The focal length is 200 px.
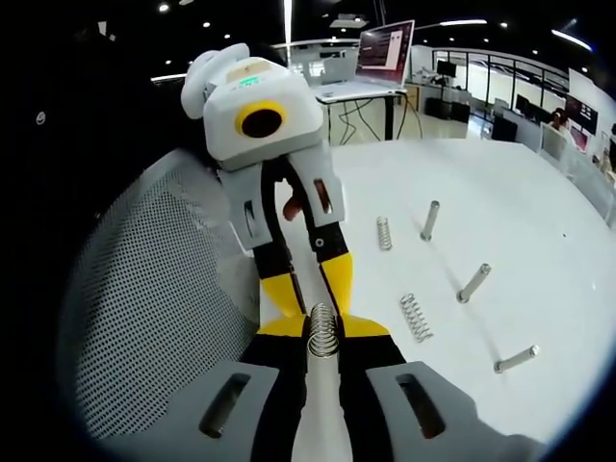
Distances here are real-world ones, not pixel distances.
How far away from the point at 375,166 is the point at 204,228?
1.174 ft

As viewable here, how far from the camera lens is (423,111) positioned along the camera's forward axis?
3.60 metres

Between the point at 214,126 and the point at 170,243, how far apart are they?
0.453ft

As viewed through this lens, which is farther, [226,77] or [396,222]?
[396,222]

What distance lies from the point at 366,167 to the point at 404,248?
0.23 m

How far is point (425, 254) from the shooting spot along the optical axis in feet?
0.76

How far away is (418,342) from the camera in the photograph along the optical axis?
155 millimetres

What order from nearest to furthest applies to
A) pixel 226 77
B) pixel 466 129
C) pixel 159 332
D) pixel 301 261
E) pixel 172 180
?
pixel 226 77 → pixel 159 332 → pixel 172 180 → pixel 301 261 → pixel 466 129

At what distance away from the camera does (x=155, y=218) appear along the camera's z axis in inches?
6.18

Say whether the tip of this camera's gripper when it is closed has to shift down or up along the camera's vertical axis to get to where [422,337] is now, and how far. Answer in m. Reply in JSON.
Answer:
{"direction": "down", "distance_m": 0.044}

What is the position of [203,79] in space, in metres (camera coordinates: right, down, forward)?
(-0.066, -0.088, 0.083)

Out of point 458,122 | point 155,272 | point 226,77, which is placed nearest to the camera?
point 226,77

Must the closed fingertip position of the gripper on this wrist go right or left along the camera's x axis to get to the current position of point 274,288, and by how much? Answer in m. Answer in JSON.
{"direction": "left", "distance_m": 0.031}

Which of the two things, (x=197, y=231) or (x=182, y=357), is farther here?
(x=197, y=231)

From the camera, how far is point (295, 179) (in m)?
0.14

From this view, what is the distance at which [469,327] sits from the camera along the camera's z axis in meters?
0.15

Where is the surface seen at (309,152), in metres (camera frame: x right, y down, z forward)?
(-0.005, -0.053, 0.137)

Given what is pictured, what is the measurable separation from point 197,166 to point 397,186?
32.9 centimetres

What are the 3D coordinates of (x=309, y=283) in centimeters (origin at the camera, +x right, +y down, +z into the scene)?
(-0.8, 6.3, 22.6)

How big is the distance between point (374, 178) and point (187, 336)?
38.6 cm

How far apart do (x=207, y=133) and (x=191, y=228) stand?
0.459 feet

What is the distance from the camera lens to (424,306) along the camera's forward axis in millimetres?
181

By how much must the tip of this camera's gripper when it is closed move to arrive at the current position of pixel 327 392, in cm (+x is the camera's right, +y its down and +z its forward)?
(0.6, 8.1, 0.9)

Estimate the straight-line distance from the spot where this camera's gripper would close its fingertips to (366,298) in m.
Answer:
0.09

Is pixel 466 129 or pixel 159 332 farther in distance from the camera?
pixel 466 129

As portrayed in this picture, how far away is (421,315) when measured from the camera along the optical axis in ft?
0.57

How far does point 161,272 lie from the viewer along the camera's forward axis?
14.4cm
